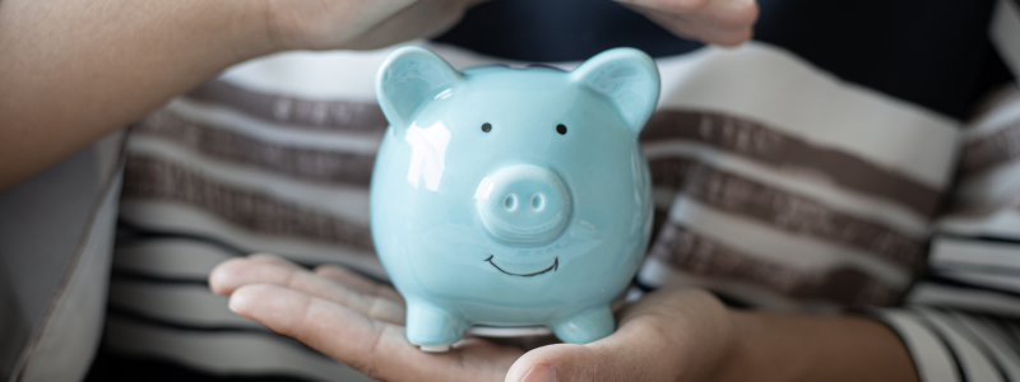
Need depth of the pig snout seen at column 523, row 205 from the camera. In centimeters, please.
Looks like 23.2 cm.
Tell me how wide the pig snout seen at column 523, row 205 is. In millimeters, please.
Approximately 28 mm.
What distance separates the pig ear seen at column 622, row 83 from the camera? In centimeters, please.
Roughly 25.6 cm from the viewpoint.
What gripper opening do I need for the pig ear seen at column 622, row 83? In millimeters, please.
26 mm, roughly.
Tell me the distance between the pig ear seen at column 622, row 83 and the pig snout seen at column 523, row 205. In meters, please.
It comes to 0.056 m.
